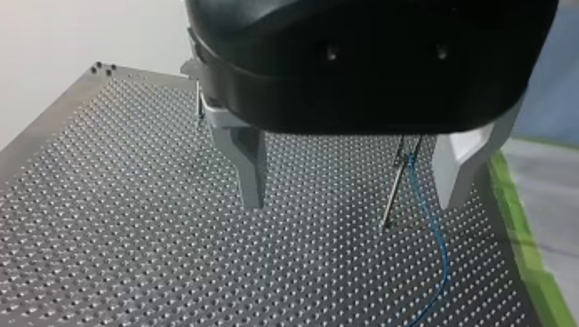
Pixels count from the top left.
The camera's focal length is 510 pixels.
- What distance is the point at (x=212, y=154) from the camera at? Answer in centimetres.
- 86.4 centimetres.
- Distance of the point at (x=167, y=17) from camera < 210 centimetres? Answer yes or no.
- Yes.
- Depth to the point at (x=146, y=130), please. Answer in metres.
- 0.895 metres.
